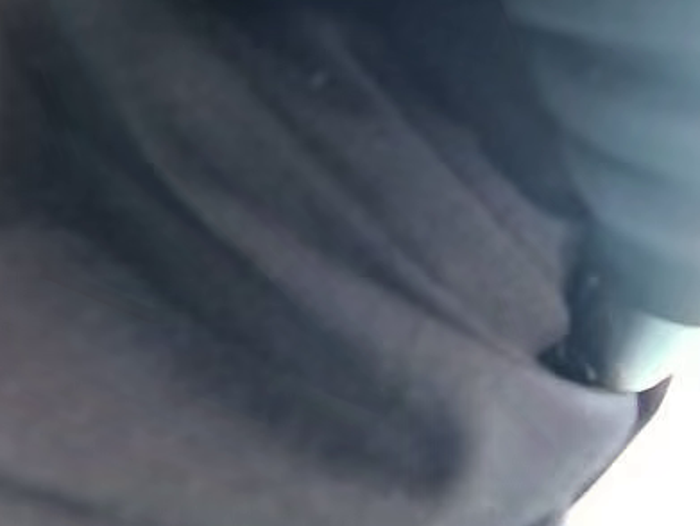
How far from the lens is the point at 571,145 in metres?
0.058

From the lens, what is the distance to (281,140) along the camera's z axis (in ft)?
0.204

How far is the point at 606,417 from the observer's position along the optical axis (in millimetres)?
71

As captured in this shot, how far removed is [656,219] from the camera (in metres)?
0.058

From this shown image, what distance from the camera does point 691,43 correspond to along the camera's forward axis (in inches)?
1.74

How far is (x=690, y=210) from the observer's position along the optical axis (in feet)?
0.179

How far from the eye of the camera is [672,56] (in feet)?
0.150

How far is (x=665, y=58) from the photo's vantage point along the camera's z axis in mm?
46

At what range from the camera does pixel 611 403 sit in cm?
7.3
